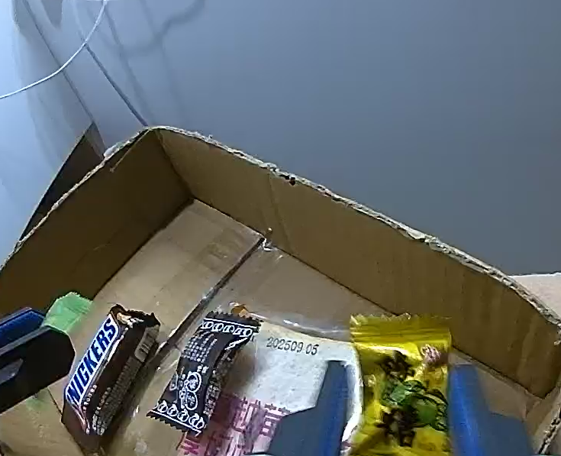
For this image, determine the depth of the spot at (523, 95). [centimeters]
It's 52.6 cm away.
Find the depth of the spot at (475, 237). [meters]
Around 0.750 m.
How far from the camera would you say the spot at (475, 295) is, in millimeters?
152 mm, roughly.
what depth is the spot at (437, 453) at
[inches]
The camera is 4.1 in from the spot at (437, 453).
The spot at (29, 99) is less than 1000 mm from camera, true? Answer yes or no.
Yes
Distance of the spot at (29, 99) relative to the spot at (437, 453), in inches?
Approximately 29.2 in.
